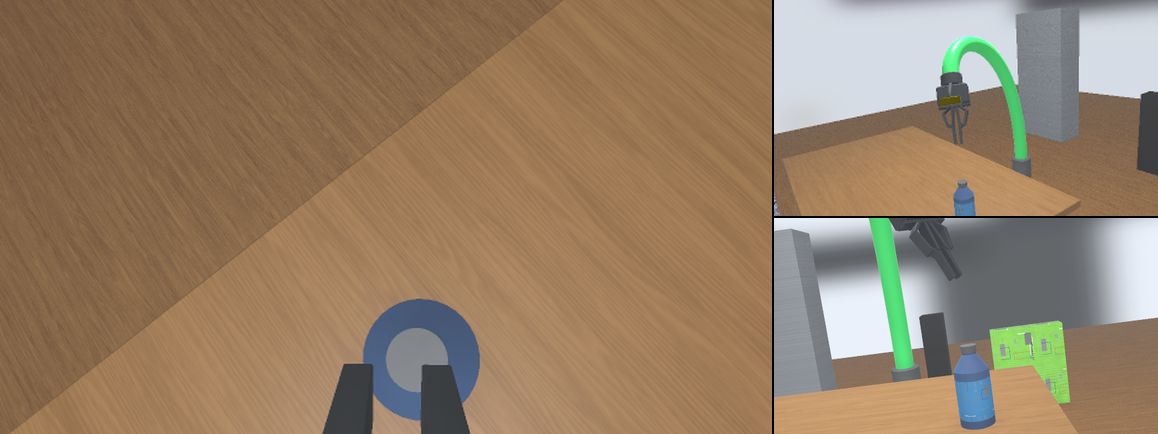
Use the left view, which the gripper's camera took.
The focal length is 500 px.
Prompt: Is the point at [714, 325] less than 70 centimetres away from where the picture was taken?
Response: yes

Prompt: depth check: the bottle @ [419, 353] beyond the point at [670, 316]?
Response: no

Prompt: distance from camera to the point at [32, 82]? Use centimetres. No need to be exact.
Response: around 123 centimetres

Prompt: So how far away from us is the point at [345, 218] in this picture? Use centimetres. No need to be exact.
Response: around 42 centimetres

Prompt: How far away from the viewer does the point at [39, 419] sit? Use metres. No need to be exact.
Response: around 0.41 metres

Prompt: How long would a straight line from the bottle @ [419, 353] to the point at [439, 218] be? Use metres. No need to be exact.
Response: around 0.18 metres

